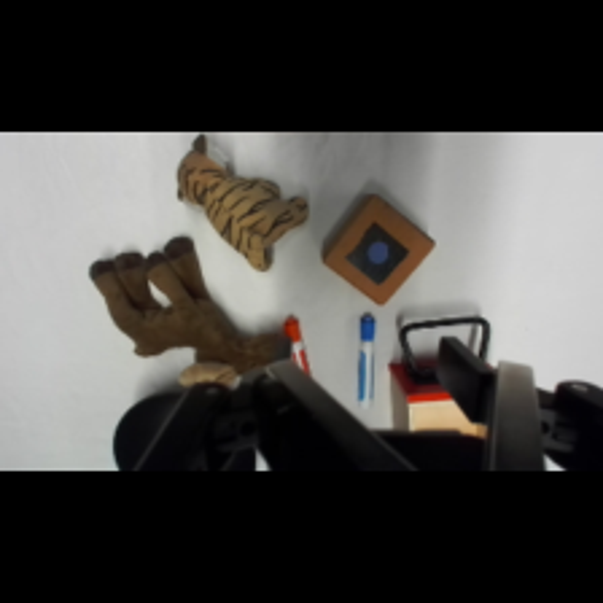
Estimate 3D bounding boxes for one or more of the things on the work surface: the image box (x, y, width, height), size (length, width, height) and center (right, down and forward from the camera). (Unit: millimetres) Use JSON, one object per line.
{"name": "brown plush toy", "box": [178, 137, 132, 135], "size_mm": [128, 78, 83], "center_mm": [-66, -102, 338]}
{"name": "brown plush toy", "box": [92, 237, 191, 148], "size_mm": [212, 128, 59], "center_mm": [-140, 18, 386]}

